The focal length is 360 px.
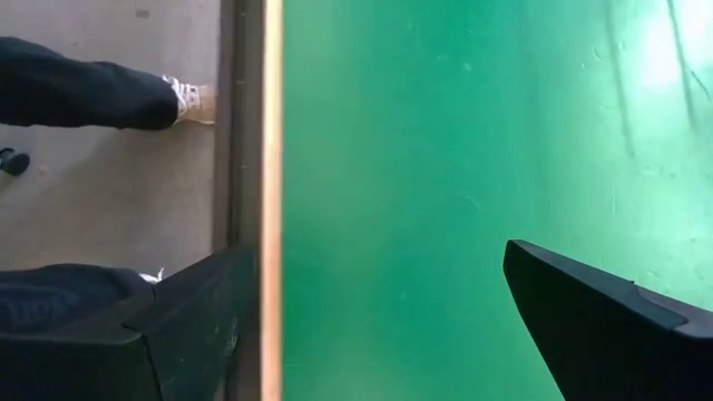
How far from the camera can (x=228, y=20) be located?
16.9 centimetres

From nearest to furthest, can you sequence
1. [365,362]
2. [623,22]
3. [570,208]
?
[365,362], [570,208], [623,22]

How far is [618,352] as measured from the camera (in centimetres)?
6.8

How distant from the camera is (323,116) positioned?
6.61 inches

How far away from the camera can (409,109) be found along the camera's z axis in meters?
0.175

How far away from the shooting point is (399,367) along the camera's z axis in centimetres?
15.5

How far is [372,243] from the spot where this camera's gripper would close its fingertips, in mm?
52

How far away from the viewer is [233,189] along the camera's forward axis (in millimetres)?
157

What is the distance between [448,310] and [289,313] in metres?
0.070

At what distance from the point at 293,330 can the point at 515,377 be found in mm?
102

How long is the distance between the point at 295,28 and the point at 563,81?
14.3 centimetres

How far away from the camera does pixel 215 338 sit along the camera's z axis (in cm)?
8.2

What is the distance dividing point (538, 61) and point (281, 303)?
180 mm

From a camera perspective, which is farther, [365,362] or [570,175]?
[570,175]

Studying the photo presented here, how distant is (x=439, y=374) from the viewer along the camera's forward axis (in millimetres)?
158

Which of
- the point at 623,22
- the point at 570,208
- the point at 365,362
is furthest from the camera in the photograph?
the point at 623,22

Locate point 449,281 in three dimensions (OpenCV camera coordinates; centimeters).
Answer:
(4.2, 3.6, 16.4)

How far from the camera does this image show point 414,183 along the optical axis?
16.9cm

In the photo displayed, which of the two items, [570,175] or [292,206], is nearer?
[292,206]

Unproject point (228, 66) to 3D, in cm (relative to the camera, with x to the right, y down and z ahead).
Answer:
(-5.9, -6.2, 16.5)

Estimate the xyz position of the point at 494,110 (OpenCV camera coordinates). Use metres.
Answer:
(0.069, -0.046, 0.182)

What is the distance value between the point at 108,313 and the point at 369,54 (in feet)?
0.507

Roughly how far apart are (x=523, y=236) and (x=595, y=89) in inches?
3.77

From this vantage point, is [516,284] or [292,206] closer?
[516,284]

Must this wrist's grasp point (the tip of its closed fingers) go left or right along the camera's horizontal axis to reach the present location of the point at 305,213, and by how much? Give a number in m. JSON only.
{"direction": "left", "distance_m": 0.034}

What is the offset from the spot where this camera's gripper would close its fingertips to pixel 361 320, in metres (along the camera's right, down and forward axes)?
(-0.009, 0.032, 0.046)

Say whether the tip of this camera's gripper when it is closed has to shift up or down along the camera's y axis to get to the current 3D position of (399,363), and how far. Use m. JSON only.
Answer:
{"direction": "down", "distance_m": 0.052}
